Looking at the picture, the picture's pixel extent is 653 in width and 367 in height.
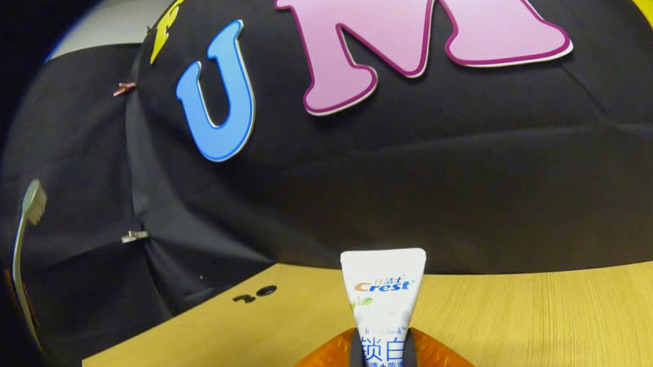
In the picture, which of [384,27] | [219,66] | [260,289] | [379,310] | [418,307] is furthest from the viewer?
[260,289]

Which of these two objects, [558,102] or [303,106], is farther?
[303,106]

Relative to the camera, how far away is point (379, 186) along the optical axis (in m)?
0.371

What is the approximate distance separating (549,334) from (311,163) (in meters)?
0.430

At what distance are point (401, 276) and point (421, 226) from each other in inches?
10.66

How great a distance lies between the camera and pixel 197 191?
682 mm

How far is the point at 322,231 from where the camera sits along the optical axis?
48.8 centimetres

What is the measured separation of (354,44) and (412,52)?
8.3cm

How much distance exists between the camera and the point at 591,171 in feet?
0.601

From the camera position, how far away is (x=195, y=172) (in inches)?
25.48

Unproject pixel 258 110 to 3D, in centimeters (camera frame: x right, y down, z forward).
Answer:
(-12.4, -14.7, 43.6)

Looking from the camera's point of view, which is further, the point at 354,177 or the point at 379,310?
the point at 354,177

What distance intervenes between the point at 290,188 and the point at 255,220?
18.2 cm

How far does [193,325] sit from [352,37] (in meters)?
0.643

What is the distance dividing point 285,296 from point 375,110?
0.433 metres

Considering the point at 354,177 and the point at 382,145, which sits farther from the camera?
the point at 354,177

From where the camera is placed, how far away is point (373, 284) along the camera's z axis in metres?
0.118

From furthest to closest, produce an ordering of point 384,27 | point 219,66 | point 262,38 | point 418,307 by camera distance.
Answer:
1. point 219,66
2. point 262,38
3. point 418,307
4. point 384,27

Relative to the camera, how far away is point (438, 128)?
28.7 centimetres

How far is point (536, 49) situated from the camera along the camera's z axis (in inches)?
7.01

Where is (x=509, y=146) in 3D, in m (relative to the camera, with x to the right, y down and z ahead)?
(0.206, -0.056, 0.243)

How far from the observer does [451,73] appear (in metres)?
0.250

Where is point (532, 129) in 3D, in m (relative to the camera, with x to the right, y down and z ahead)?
(0.223, -0.078, 0.218)
